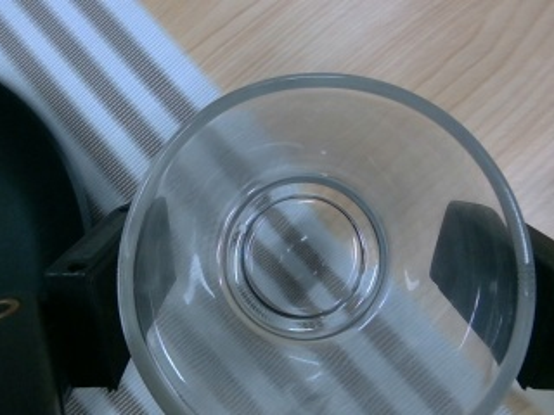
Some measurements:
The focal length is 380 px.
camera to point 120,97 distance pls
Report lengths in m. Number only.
0.190
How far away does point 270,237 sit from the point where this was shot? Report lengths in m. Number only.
0.140
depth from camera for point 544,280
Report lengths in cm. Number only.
7.0
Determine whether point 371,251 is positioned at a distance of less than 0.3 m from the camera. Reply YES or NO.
YES
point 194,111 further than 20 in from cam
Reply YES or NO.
NO
